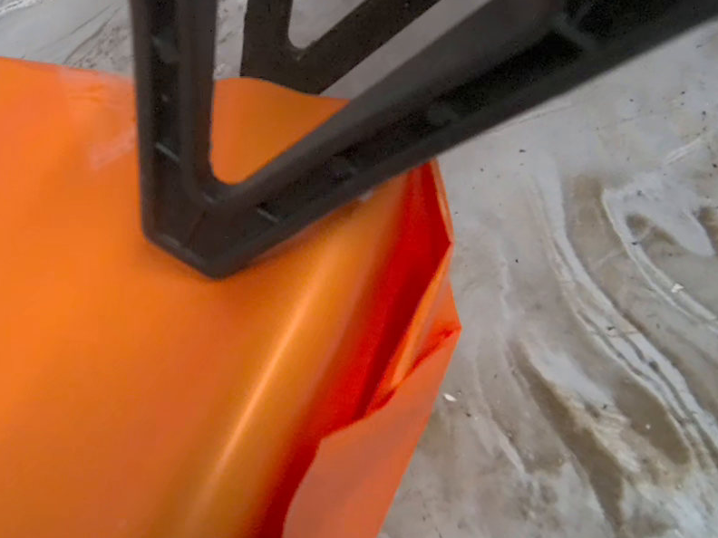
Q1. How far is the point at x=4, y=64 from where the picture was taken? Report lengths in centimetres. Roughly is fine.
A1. 12 centimetres, roughly.

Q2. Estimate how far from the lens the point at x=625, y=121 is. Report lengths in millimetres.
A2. The camera is 196 millimetres from the point at x=625, y=121.

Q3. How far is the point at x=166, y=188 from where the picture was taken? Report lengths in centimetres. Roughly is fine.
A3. Roughly 8 centimetres.

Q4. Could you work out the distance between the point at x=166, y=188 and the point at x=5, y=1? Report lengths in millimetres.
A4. ~316 millimetres

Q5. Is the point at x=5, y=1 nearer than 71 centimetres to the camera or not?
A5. yes

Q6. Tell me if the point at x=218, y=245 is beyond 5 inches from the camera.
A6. no

